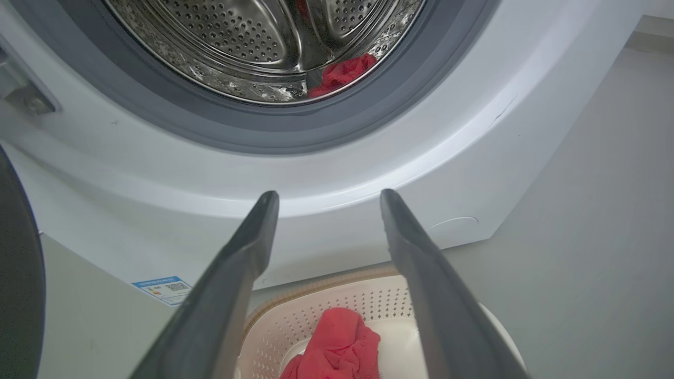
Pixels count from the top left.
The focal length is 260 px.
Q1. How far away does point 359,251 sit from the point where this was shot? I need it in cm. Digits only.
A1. 42.5

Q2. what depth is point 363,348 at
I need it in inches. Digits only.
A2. 14.0

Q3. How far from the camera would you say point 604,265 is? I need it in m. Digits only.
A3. 0.459

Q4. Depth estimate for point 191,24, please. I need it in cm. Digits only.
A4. 50.5

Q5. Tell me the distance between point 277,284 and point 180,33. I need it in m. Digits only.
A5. 0.523

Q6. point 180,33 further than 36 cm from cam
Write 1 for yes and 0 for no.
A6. 1

